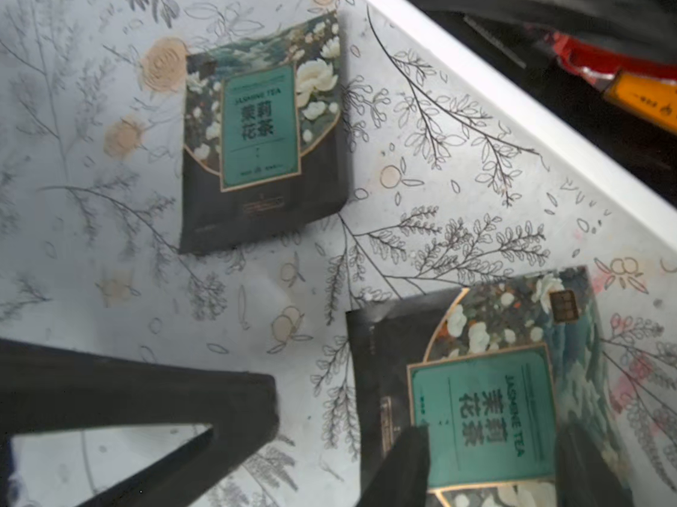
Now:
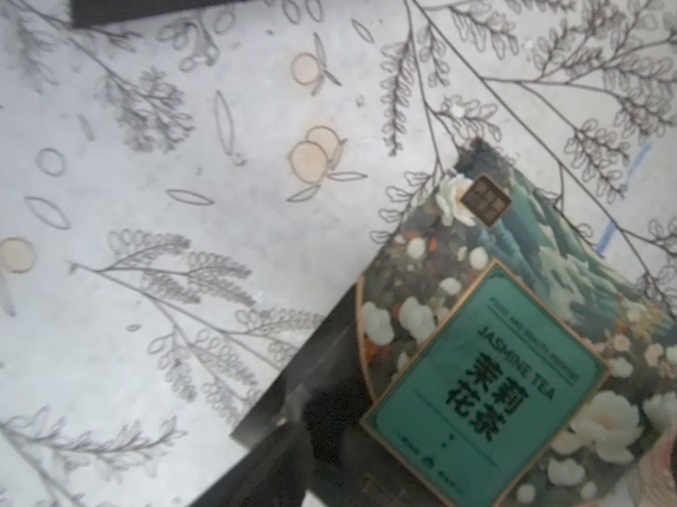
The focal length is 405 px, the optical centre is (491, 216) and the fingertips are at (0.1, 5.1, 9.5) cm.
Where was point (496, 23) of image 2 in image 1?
[394, 242]
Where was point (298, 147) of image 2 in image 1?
[277, 319]
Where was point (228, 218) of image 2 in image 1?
[234, 362]
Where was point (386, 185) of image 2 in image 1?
[322, 344]
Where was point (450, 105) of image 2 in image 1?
[364, 293]
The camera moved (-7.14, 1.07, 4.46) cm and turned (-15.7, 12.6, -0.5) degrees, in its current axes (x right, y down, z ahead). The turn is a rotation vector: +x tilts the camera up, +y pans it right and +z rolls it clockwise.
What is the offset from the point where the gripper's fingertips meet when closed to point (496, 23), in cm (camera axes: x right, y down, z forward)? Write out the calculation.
Match in image 1: (394, 242)
Lens distortion: small
With the camera's turn undone = (394, 242) rotated by (15.7, -12.6, 0.5) degrees = (289, 125)
Shift in x = 289 - 496 = -207 px
Pixels from centre = 289 - 491 = -202 px
Depth = (focal length * move right - pixels from centre * move ahead) / shift = (405 * (-7.14) - (-202) * 4.46) / (-207) = (-2891.7 - (-900.92)) / (-207) = -1990.78 / (-207) = 9.6 cm
Right of the camera ~ 0.1 cm
Down from the camera ~ -4.3 cm
From the fingertips = (right, down, depth) - fingertips = (0.1, -4.3, 9.6) - (0.1, 5.1, 9.5) = (0.0, -9.4, 0.1) cm
Would the fingertips close on that exact spot? no
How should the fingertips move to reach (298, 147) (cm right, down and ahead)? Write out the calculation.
Match in image 1: (277, 319)
Lens distortion: small
With the camera's turn undone = (277, 319) rotated by (15.7, -12.6, 0.5) degrees = (155, 210)
Shift in x = 155 - 298 = -143 px
Pixels from centre = 155 - 491 = -336 px
Depth = (focal length * move right - pixels from centre * move ahead) / shift = (405 * (-7.14) - (-336) * 4.46) / (-143) = (-2891.7 - (-1498.56)) / (-143) = -1393.14 / (-143) = 9.7 cm
Right of the camera ~ -4.6 cm
Down from the camera ~ -1.5 cm
From the fingertips = (right, down, depth) - fingertips = (-4.6, -1.5, 9.7) - (0.1, 5.1, 9.5) = (-4.7, -6.6, 0.2) cm
Would the fingertips close on that exact spot? no
